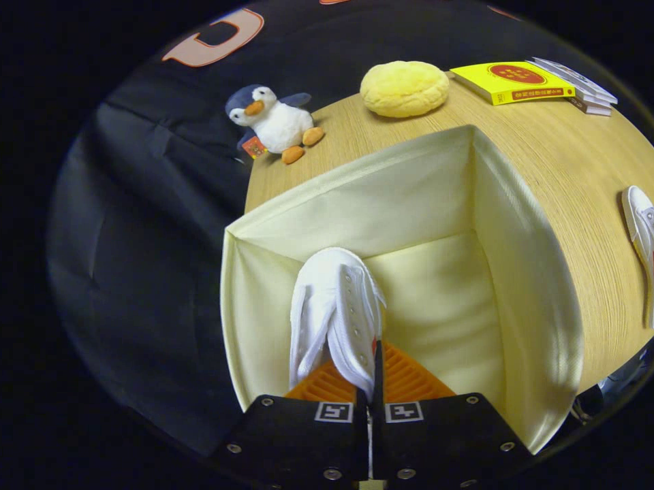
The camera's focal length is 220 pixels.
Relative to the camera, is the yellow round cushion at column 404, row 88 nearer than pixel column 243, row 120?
Yes.
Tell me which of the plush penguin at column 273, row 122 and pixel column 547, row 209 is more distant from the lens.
The plush penguin at column 273, row 122.
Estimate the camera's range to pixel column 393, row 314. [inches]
About 9.2in.
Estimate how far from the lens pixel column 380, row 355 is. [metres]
About 0.109m.
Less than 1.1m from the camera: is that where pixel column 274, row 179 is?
Yes.
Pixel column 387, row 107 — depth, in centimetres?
About 28.9cm.
